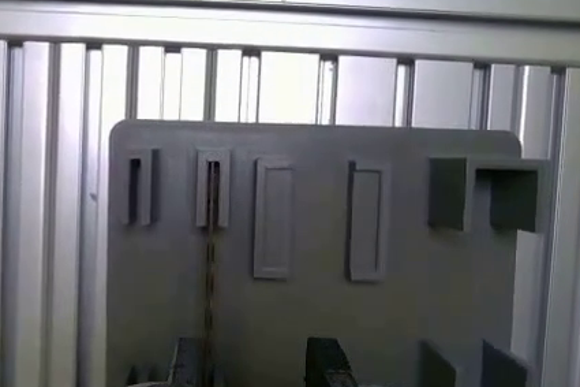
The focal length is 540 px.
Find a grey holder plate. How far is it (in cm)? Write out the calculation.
Pixel: (369, 238)
Edge pixels: (108, 306), (510, 317)
Span in pixels = √((510 − 108)² + (317 − 306)²) = 402 px
Physical span ≈ 20.4 cm
Depth = focal length × physical span ÷ span in pixels = 540 × 20.4 ÷ 402 = 27.4 cm
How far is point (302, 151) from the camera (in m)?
0.265
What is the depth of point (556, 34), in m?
0.274
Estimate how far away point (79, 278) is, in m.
0.277
